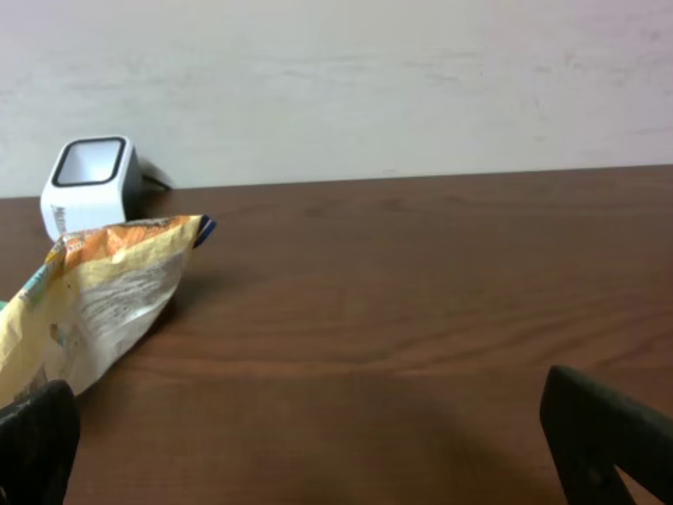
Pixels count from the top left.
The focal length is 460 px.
What is the distance between the camera and the spot at x=115, y=98? [m] Tell me briefly.
About 0.530 m.
Distance, the spot at x=222, y=368 to the spot at x=75, y=51? [m] Tell me briefly.
Roughly 0.420 m.
From where the camera sits, does the spot at x=571, y=234 lie nearer than the spot at x=501, y=386? Return a boolean.
False
